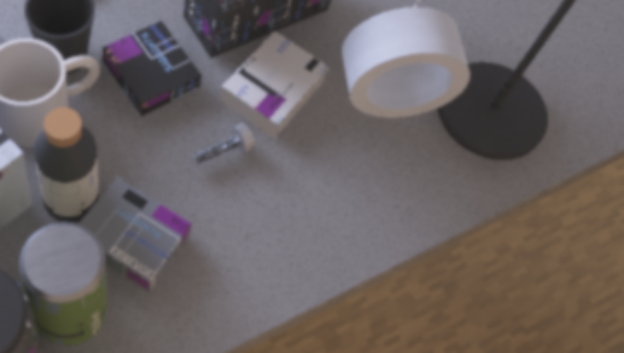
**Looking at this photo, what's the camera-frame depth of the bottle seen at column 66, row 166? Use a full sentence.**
The camera is separated from the bottle seen at column 66, row 166 by 71.5 centimeters.

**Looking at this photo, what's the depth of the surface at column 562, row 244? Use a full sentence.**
The camera is separated from the surface at column 562, row 244 by 170.1 centimeters.

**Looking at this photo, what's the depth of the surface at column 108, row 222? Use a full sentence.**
The camera is separated from the surface at column 108, row 222 by 78.1 centimeters.

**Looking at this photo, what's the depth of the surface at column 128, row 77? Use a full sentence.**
The camera is separated from the surface at column 128, row 77 by 86.0 centimeters.

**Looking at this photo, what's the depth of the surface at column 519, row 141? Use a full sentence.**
The camera is separated from the surface at column 519, row 141 by 92.7 centimeters.

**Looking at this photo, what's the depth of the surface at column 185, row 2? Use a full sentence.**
The camera is separated from the surface at column 185, row 2 by 91.2 centimeters.

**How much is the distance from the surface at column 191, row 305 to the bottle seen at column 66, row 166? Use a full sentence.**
The 3D distance between the surface at column 191, row 305 and the bottle seen at column 66, row 166 comes to 17.5 centimeters.

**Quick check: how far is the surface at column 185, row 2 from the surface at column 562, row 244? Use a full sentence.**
distance from the surface at column 185, row 2 to the surface at column 562, row 244 is roughly 103.7 centimeters

